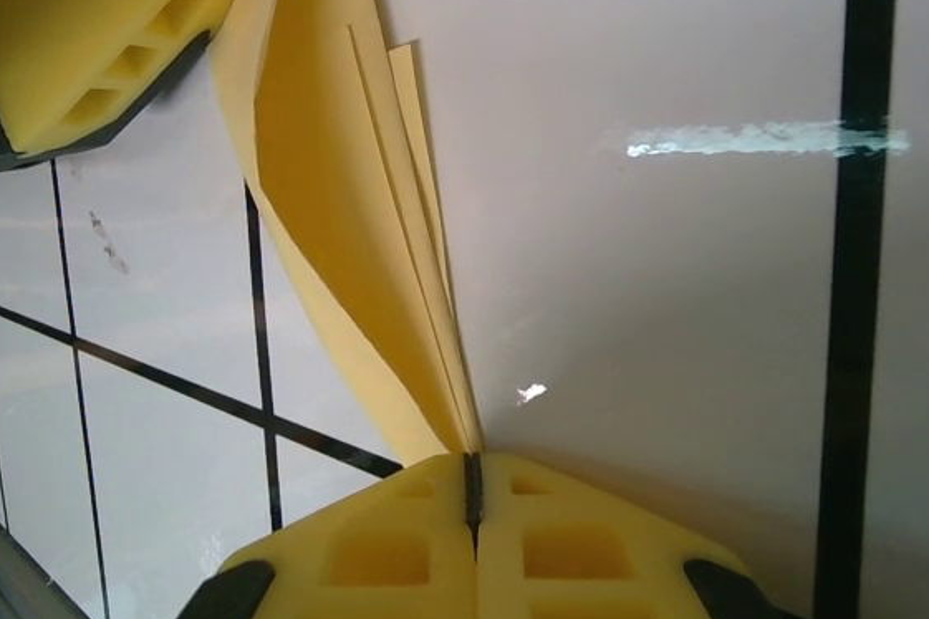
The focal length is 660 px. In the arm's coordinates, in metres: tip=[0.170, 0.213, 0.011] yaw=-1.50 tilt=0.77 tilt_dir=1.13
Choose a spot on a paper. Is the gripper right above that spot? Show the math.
Paper: at (332, 144)
Going straight down, the gripper lands at: (489, 483)
Offset right in the image: about -0.024 m
Offset up in the image: about 0.051 m
Image right, in the arm's axes = (cos(yaw), sin(yaw)) = (cos(-1.50), sin(-1.50)) = (0.071, -0.997)
Image up, in the arm's axes = (-sin(yaw), cos(yaw)) = (0.997, 0.071)
Move = offset right * image right + offset up * image up = -0.024 * (0.071, -0.997) + 0.051 * (0.997, 0.071) = (0.049, 0.028) m
Goal = tip + move = (0.170, 0.213) + (0.049, 0.028) = (0.219, 0.241) m
Distance to move = sqrt(0.049^2 + 0.028^2) = 0.056 m
Lined up (within 0.02 m)? 0.056 >= 0.02, so no
